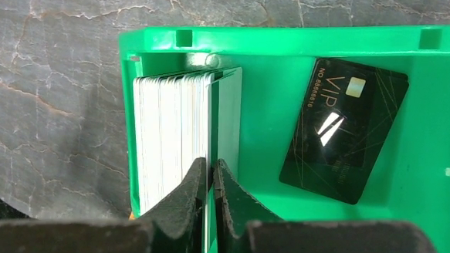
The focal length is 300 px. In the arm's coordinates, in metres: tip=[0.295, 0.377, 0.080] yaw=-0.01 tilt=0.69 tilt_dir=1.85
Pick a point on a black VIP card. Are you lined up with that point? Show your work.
Black VIP card: pixel (352, 101)
Spot straight below the gripper: (221, 146)
Error right in the image ≈ 0.075 m
Error up in the image ≈ 0.026 m
Image right, in the arm's axes = (cos(yaw), sin(yaw)) = (cos(-0.01), sin(-0.01)) = (1.000, -0.010)
Image up, in the arm's axes = (-sin(yaw), cos(yaw)) = (0.010, 1.000)
Move = error right · image right + error up · image up = 0.075 · (1.000, -0.010) + 0.026 · (0.010, 1.000) = (0.075, 0.025) m
Target = tip + move = (0.295, 0.377) + (0.075, 0.025) = (0.370, 0.402) m
Length of the move = √(0.075² + 0.025²) = 0.079 m
Lined up (within 0.02 m)? 0.079 ≥ 0.02, so no
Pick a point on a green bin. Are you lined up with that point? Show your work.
Green bin: pixel (414, 184)
Spot straight below the gripper: (221, 146)
Error right in the image ≈ 0.110 m
Error up in the image ≈ -0.019 m
Image right, in the arm's axes = (cos(yaw), sin(yaw)) = (cos(-0.01), sin(-0.01)) = (1.000, -0.010)
Image up, in the arm's axes = (-sin(yaw), cos(yaw)) = (0.010, 1.000)
Move = error right · image right + error up · image up = 0.110 · (1.000, -0.010) + (-0.019) · (0.010, 1.000) = (0.110, -0.020) m
Target = tip + move = (0.295, 0.377) + (0.110, -0.020) = (0.405, 0.357) m
Length of the move = √(0.110² + (-0.020)²) = 0.112 m
Lined up (within 0.02 m)? 0.112 ≥ 0.02, so no
